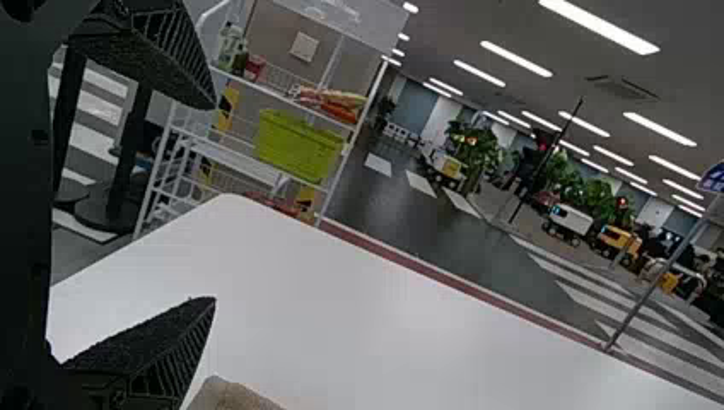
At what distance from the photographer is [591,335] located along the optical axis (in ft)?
10.946

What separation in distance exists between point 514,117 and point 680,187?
3.182 meters

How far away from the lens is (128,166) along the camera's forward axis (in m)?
1.788

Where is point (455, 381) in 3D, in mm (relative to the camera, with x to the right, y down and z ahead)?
(105, 203, 418)

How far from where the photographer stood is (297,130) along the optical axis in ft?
4.811

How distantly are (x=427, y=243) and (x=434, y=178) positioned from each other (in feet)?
10.737

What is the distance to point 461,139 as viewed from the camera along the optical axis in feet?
21.992

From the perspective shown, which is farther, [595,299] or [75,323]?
[595,299]

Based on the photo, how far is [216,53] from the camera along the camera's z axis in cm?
144.8

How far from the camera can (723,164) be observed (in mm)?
2840

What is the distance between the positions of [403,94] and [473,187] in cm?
215.0

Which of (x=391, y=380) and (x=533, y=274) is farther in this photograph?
(x=533, y=274)

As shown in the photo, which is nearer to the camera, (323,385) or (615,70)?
(323,385)

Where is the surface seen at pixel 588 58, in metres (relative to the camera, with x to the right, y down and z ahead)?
(2.824, -1.805, 4.575)

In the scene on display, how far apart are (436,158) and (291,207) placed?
5458 mm

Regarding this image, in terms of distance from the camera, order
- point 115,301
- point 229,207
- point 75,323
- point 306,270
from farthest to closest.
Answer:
1. point 229,207
2. point 306,270
3. point 115,301
4. point 75,323

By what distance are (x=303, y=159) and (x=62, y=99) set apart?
39.12 inches

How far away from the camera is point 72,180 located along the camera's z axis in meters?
1.980

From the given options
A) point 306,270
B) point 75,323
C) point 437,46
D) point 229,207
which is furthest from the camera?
point 437,46

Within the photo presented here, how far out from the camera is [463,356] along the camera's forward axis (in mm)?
477

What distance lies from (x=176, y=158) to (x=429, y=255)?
7.685 feet

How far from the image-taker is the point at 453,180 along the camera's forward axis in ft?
22.439

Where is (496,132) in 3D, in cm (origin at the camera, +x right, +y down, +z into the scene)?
(251.7, -133.6, 694.1)
